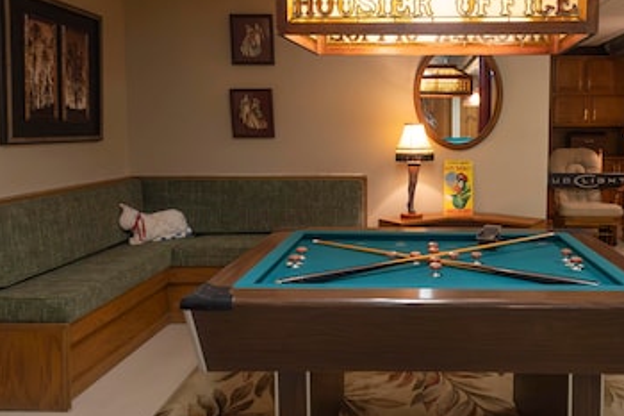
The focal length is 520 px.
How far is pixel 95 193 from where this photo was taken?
387 centimetres

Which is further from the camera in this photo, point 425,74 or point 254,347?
point 425,74

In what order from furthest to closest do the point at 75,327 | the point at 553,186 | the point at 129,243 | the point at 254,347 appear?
the point at 553,186 > the point at 129,243 > the point at 75,327 > the point at 254,347

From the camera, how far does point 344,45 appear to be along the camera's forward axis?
2.37 meters

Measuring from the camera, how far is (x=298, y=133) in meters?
4.44

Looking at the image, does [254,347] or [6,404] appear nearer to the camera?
[254,347]

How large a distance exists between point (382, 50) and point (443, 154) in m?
2.11

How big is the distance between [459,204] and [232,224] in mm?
1836

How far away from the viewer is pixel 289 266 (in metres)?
2.17

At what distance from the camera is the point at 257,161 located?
4532 mm

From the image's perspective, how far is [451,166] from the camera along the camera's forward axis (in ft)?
13.6

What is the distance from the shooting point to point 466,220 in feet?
12.5

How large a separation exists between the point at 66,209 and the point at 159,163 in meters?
1.21

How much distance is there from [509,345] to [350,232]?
132 cm

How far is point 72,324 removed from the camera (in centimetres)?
291

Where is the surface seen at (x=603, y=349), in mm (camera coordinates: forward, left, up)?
(1462, -865, -421)

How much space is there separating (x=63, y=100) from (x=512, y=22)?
3.10 m

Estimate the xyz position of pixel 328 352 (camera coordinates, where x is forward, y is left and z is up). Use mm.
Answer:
(1645, -64, -432)

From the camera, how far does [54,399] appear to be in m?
2.93

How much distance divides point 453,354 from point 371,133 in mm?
2942

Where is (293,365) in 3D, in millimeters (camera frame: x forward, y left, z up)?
(1681, 42, -472)

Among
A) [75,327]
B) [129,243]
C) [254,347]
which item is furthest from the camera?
[129,243]

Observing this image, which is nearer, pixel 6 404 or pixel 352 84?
pixel 6 404
